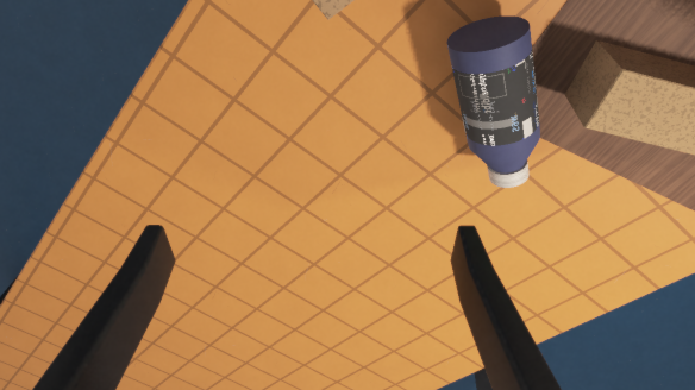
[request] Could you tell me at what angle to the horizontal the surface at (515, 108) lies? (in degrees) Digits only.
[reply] 19
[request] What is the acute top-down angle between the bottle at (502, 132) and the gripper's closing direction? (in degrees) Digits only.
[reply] 72
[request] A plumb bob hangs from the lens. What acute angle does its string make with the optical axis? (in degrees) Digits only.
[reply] 41
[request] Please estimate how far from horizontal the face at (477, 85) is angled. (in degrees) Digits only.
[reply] 29
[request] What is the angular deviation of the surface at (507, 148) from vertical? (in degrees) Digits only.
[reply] 89
